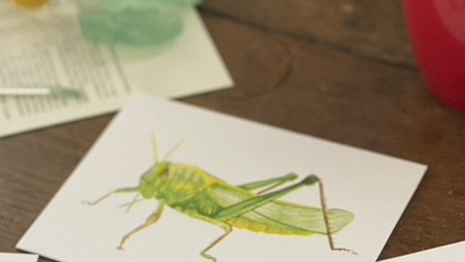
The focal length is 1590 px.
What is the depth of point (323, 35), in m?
0.74
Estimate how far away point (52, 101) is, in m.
0.72
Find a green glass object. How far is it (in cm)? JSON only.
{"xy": [127, 24], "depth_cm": 73.8}
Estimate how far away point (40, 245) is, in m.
0.66
